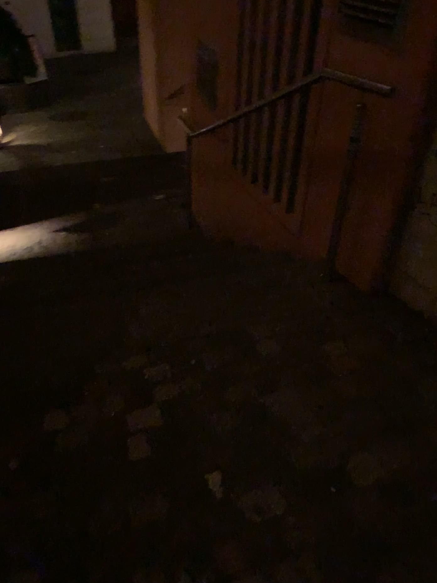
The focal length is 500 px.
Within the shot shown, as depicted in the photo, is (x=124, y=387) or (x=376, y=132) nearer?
(x=124, y=387)

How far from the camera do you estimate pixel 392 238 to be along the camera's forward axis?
2098mm

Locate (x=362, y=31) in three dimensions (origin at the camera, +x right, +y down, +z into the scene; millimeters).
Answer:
(562, -1016, 1963)

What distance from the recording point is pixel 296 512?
134 centimetres

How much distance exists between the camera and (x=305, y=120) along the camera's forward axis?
231cm

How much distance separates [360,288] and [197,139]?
1.66 metres

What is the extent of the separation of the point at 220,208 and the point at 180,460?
88.8 inches

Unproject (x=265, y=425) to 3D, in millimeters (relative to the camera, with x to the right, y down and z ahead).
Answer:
(150, 424, 1598)

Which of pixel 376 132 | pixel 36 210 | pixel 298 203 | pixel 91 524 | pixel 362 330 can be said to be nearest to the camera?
pixel 91 524

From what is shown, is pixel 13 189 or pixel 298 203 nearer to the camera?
pixel 298 203

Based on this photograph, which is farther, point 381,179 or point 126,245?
point 126,245

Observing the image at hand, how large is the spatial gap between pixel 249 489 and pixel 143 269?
1.52 metres

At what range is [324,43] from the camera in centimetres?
208

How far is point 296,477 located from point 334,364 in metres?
0.52

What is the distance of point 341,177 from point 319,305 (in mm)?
550

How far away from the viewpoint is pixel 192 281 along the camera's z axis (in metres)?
2.36

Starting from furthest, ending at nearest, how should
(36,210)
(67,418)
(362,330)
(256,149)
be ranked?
1. (36,210)
2. (256,149)
3. (362,330)
4. (67,418)

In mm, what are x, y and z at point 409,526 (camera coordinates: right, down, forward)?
(489, 602, 1294)

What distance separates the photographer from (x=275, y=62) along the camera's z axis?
96.9 inches

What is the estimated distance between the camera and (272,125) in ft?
8.34

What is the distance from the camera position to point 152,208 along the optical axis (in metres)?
4.54

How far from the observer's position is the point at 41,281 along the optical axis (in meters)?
2.80

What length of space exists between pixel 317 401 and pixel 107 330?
0.88 m
